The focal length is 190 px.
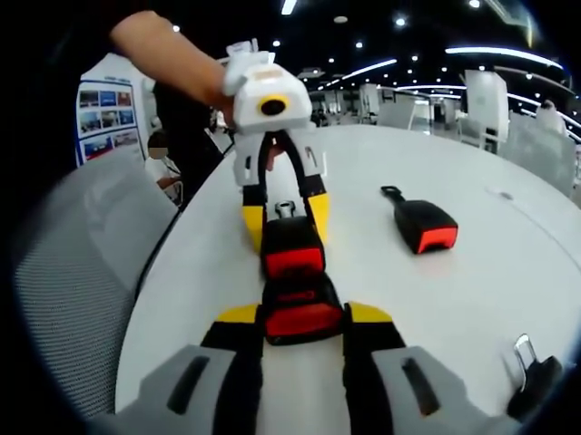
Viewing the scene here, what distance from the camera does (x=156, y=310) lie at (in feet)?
0.440

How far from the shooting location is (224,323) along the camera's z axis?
0.079 meters

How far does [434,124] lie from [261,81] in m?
6.284

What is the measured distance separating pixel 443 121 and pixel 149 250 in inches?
251.50

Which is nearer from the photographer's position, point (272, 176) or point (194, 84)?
point (194, 84)

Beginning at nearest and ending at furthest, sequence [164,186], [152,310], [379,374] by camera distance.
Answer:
[379,374]
[152,310]
[164,186]

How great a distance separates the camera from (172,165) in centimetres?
113.7

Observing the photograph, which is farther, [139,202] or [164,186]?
[164,186]

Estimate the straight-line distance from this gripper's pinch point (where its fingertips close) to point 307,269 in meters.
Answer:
0.030

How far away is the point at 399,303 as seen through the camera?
0.116m

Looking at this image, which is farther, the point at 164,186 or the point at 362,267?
the point at 164,186

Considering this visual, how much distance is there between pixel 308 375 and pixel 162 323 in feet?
0.435

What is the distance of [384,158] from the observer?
1.436 ft

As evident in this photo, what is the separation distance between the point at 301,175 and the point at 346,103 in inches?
253.75

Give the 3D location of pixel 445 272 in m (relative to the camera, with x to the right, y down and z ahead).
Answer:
(0.129, 0.044, 0.126)

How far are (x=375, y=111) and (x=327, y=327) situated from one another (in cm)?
655.3

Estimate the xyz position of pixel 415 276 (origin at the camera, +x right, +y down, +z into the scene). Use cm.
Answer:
(9.7, 4.5, 13.2)

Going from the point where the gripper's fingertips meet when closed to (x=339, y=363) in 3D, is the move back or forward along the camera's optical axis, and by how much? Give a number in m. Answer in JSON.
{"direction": "back", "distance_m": 0.036}

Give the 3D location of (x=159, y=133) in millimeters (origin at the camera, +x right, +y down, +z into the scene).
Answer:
(-1356, -872, 1370)

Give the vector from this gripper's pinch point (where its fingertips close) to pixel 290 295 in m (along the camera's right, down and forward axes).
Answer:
(-0.008, -0.017, -0.014)

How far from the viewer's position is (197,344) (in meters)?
0.106

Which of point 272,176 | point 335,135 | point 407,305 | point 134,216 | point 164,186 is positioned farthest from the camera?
point 164,186

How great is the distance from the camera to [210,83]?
18.4 cm

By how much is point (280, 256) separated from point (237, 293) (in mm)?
55

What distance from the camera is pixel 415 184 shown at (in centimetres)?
28.3

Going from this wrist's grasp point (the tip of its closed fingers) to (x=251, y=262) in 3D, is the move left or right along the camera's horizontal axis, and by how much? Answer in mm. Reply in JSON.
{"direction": "left", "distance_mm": 49}

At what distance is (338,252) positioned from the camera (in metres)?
0.177
